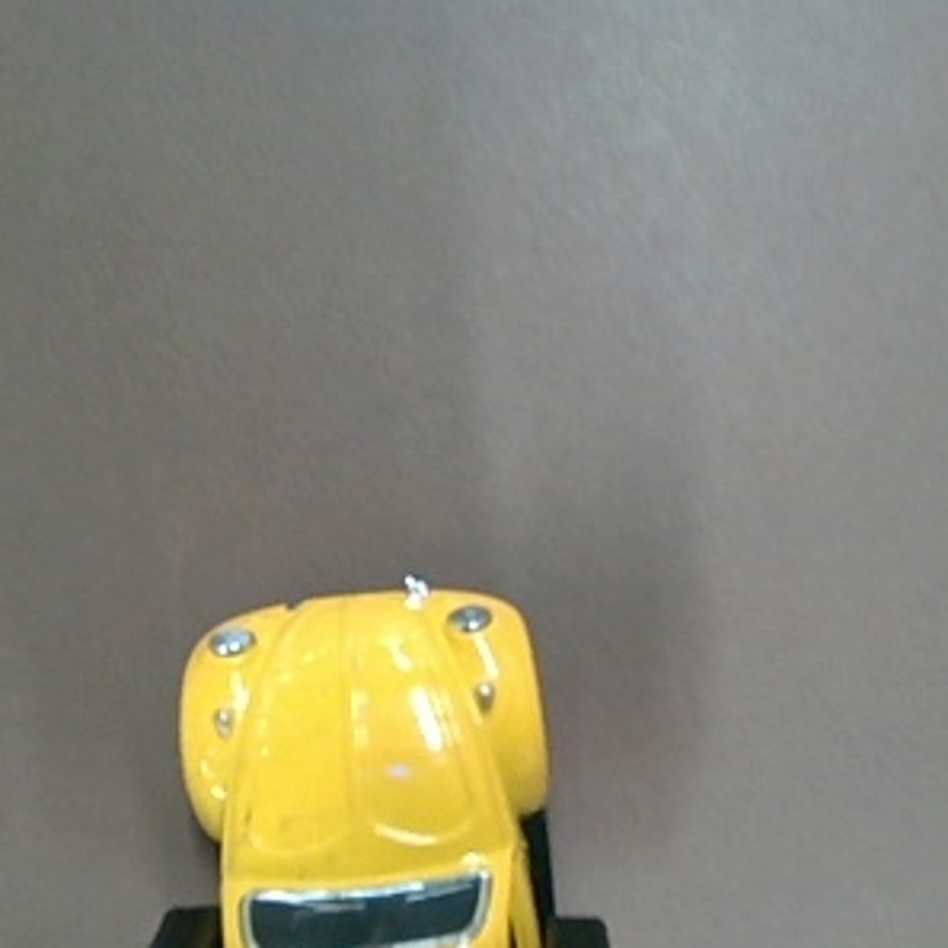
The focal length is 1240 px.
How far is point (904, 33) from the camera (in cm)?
18.4
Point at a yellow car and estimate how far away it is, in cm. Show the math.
Location: (362, 729)
Endpoints: (224, 945), (540, 935)
Apparent size = sqrt((540 - 224)^2 + (945 - 935)^2) = 316 px
True size ≈ 3.8 cm
Depth = focal length * true size / apparent size = 1240 * 3.8 / 316 = 14.9 cm
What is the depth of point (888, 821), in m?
0.18
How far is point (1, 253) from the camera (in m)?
0.18
